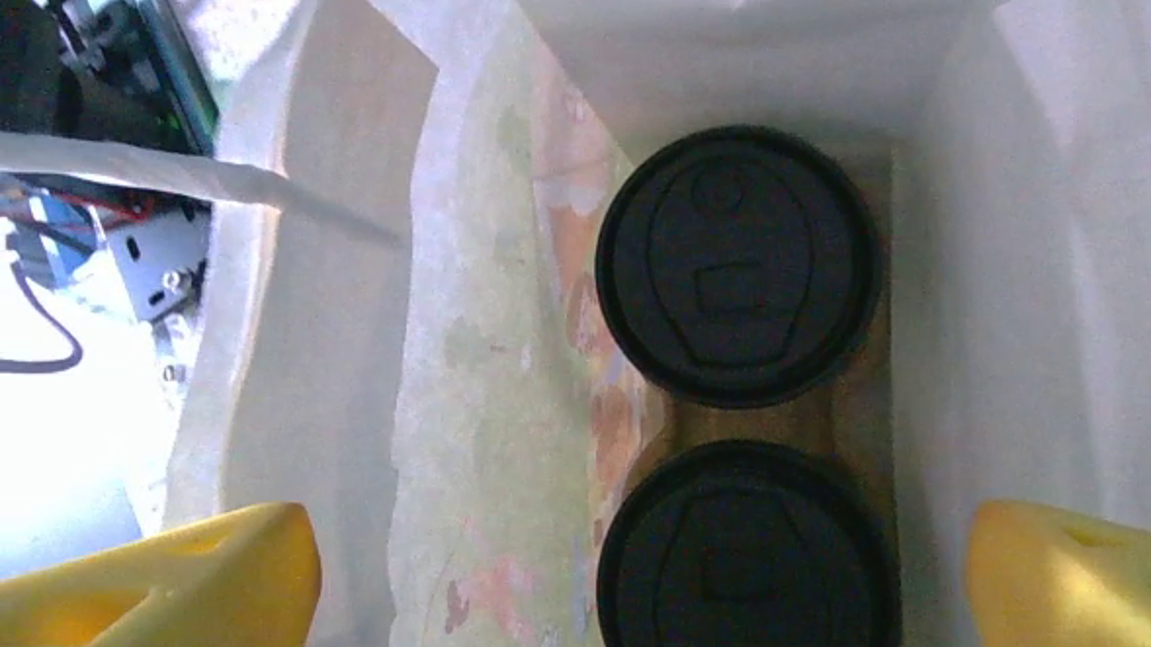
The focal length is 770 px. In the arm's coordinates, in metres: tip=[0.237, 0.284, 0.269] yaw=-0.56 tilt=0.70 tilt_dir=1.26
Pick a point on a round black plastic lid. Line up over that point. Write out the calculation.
Round black plastic lid: pixel (735, 255)
Going straight down, the gripper lands at: (734, 472)
Gap right in the image ≈ 0.004 m
Gap up in the image ≈ 0.064 m
Image right, in the arm's axes = (cos(yaw), sin(yaw)) = (cos(-0.56), sin(-0.56)) = (0.847, -0.531)
Image up, in the arm's axes = (-sin(yaw), cos(yaw)) = (0.531, 0.847)
Move = gap right × image right + gap up × image up = 0.004 × (0.847, -0.531) + 0.064 × (0.531, 0.847) = (0.037, 0.052) m
New position = tip + move = (0.237, 0.284) + (0.037, 0.052) = (0.274, 0.336) m
Distance to move = √(0.037² + 0.052²) = 0.064 m
Already lined up (within 0.02 m)? 0.064 ≥ 0.02, so no
